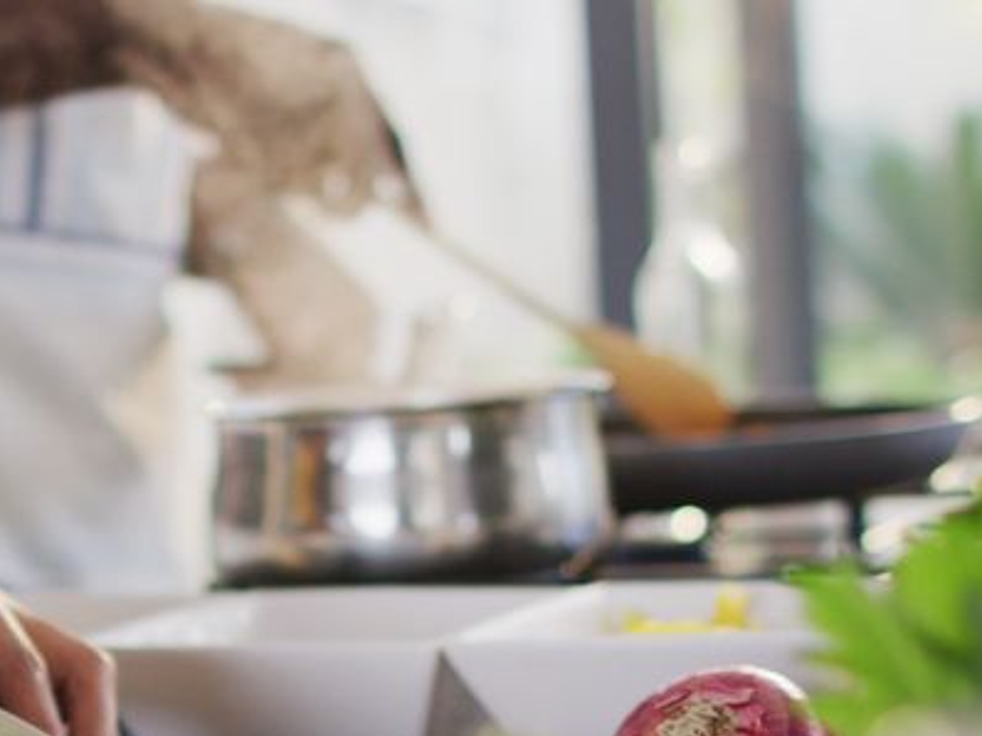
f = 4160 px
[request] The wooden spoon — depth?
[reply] 2.39 m
